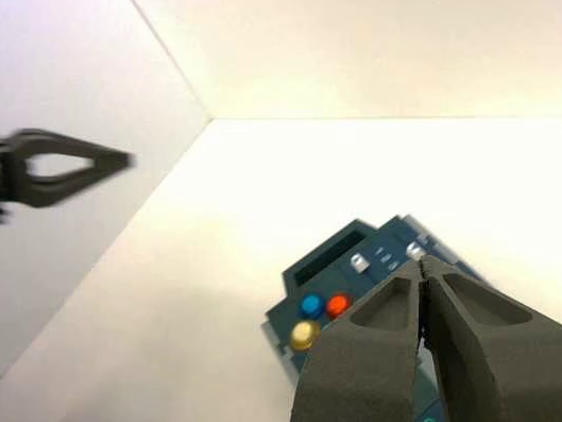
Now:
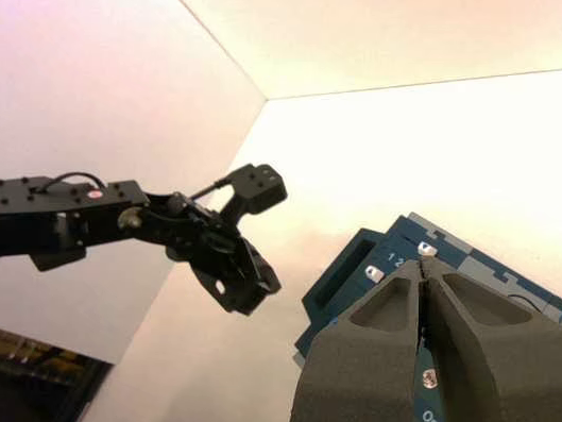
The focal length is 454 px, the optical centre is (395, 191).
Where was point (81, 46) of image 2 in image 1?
[25, 35]
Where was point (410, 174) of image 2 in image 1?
[348, 198]
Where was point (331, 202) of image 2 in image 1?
[268, 219]
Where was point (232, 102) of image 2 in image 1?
[175, 116]
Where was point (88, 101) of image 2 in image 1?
[23, 90]
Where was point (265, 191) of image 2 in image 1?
moved
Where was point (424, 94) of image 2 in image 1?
[368, 127]
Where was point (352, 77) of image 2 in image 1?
[300, 105]
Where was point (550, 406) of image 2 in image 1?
on the gripper
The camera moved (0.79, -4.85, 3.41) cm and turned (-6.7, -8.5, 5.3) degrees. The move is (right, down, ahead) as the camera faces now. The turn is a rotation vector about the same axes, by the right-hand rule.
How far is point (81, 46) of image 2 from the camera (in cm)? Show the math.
Match in image 1: (25, 35)
Lens distortion: small
Without the rotation = (25, 35) rotated by (6.7, 8.5, -5.3) degrees = (100, 23)
Parallax in y = 23 - 46 = -23 px
Pixels from centre = 23 - 191 = -168 px
Depth = (focal length * move down - pixels from centre * move ahead) / parallax = (454 * (-4.85) - (-168) * 3.41) / (-23) = (-2201.9 - (-572.88)) / (-23) = -1629.02 / (-23) = 70.8 cm
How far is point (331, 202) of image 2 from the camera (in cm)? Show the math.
Match in image 1: (268, 219)
Lens distortion: small
Without the rotation = (268, 219) rotated by (6.7, 8.5, -5.3) degrees = (339, 174)
Parallax in y = 174 - 202 = -28 px
Pixels from centre = 174 - 191 = -17 px
Depth = (focal length * move down - pixels from centre * move ahead) / parallax = (454 * (-4.85) - (-17) * 3.41) / (-28) = (-2201.9 - (-57.97)) / (-28) = -2143.93 / (-28) = 76.6 cm
